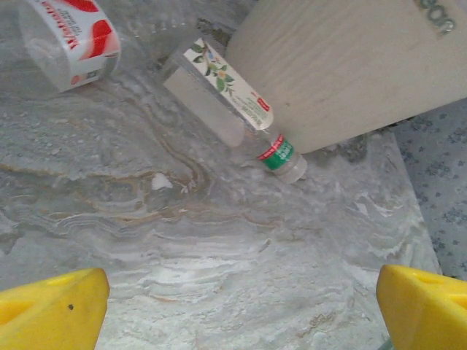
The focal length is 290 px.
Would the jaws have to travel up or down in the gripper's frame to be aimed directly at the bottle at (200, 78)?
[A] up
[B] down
A
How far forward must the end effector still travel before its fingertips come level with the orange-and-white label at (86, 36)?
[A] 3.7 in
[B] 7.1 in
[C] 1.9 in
B
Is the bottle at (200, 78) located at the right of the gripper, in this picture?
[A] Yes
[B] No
B
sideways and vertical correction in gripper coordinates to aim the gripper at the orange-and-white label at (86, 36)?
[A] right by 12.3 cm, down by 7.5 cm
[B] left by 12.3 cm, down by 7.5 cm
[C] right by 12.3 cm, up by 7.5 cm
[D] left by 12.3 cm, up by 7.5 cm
D
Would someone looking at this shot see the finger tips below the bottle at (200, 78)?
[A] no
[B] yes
B
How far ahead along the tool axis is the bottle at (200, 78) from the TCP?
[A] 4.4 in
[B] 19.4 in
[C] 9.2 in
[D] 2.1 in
C
